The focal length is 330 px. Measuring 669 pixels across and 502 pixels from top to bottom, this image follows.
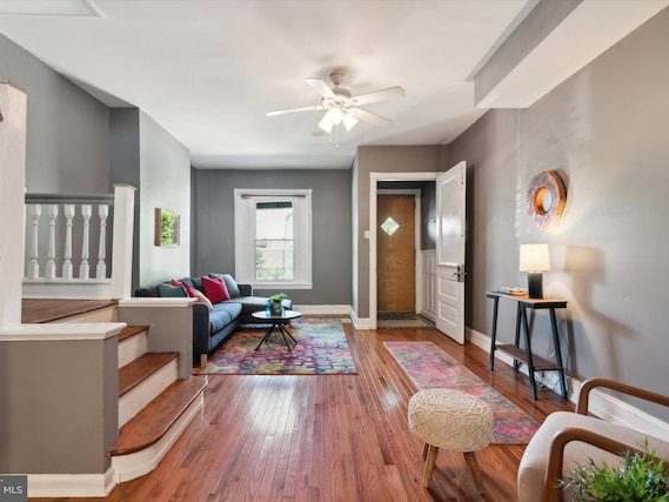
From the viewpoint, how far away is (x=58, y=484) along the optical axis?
5.16ft

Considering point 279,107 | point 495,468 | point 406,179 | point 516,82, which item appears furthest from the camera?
point 406,179

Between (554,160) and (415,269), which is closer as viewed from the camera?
(554,160)

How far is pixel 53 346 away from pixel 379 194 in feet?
19.4

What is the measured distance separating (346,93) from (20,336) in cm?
280

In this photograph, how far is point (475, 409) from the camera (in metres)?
1.70

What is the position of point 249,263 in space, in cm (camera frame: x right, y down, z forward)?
(-165, 25, 643)

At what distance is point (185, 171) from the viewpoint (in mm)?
5059

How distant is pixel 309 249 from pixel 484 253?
3.24 metres

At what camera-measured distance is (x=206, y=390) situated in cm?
285

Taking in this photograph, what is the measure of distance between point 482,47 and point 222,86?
90.2 inches

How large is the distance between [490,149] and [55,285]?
4.58m

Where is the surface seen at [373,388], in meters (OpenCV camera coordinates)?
(0.34, 1.21, 2.96)

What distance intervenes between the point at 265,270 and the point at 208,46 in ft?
14.5

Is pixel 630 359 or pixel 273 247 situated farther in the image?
pixel 273 247

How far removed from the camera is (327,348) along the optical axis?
412cm

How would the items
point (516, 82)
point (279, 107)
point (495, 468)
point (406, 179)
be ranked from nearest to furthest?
point (495, 468) → point (516, 82) → point (279, 107) → point (406, 179)

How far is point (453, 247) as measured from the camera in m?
4.50

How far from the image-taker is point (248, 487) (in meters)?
1.68

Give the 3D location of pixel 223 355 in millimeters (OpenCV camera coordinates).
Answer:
(-1278, 1204, 3794)

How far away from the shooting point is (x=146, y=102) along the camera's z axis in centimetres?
353

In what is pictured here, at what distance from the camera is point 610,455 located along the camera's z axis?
1.29 metres

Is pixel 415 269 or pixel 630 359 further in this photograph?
pixel 415 269
